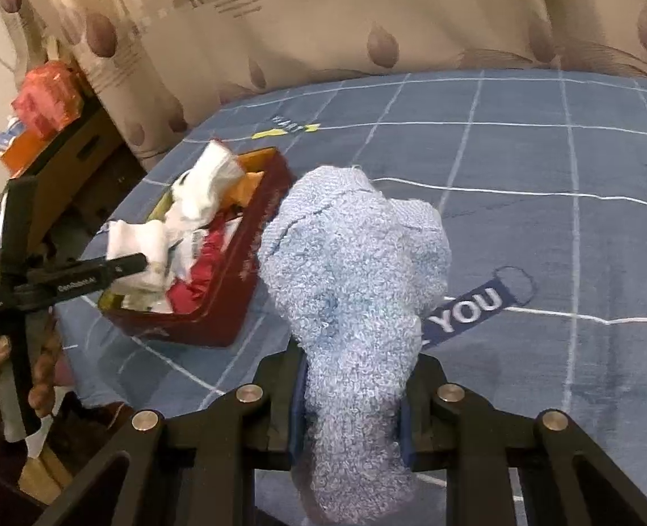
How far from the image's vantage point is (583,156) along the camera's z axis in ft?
0.879

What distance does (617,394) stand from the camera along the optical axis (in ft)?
0.468

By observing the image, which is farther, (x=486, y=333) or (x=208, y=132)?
(x=208, y=132)

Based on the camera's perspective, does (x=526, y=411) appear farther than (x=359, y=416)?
Yes

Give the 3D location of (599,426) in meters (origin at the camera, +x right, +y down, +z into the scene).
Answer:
(0.155, 0.100, 0.138)

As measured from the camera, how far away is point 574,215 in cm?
23.6

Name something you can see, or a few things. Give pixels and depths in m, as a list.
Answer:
- tin [214, 312]: 0.272 m
- blue checked tablecloth [608, 249]: 0.203 m
- fuzzy light-blue sock [357, 273]: 0.093 m

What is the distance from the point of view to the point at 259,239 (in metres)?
0.337

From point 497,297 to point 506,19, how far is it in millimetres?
419

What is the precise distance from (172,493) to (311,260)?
7.3cm

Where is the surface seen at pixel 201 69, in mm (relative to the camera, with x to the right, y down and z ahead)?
(-292, -441, 688)

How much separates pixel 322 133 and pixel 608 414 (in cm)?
46.8

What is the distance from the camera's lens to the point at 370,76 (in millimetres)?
548

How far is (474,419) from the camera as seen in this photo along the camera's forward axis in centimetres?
6.8

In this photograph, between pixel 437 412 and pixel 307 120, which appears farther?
pixel 307 120

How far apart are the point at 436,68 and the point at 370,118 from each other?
16.8 centimetres

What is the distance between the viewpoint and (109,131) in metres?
0.897

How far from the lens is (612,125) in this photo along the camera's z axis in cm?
27.3
